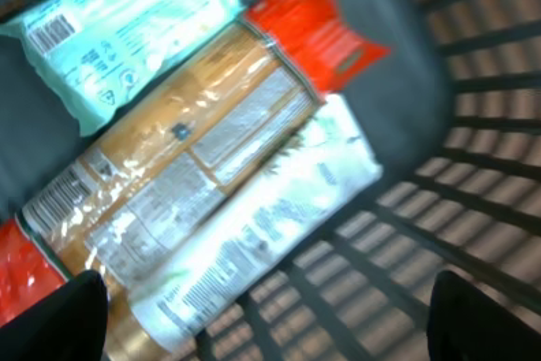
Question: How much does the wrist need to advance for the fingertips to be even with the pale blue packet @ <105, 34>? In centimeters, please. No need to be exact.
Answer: 19 centimeters

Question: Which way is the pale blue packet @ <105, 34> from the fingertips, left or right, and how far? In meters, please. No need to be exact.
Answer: left: 0.09 meters

